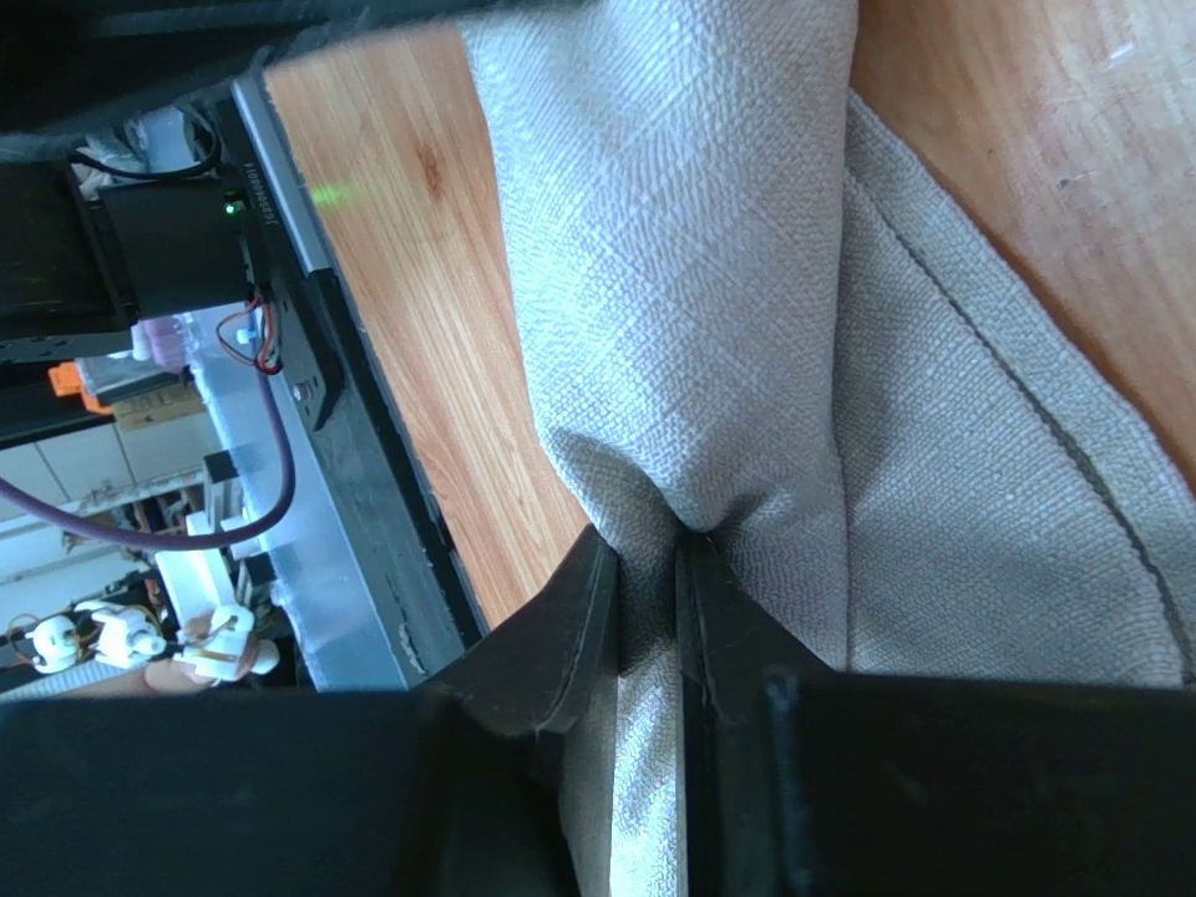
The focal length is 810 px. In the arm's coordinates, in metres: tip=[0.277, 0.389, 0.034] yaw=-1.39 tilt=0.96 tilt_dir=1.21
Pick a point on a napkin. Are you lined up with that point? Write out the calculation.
Napkin: pixel (702, 243)
Going straight down, the gripper lands at: (724, 502)
Error right in the image ≈ 0.022 m, ignoring height (the point only appears left of the landing spot because of the viewpoint)
Error up in the image ≈ 0.058 m
Image right, in the arm's axes = (cos(yaw), sin(yaw)) = (cos(-1.39), sin(-1.39)) = (0.180, -0.984)
Image up, in the arm's axes = (-sin(yaw), cos(yaw)) = (0.984, 0.180)
Move = error right × image right + error up × image up = 0.022 × (0.180, -0.984) + 0.058 × (0.984, 0.180) = (0.061, -0.011) m
New position = tip + move = (0.277, 0.389) + (0.061, -0.011) = (0.338, 0.378) m
Length of the move = √(0.061² + (-0.011)²) = 0.062 m
Lined up (within 0.02 m)? 0.062 ≥ 0.02, so no
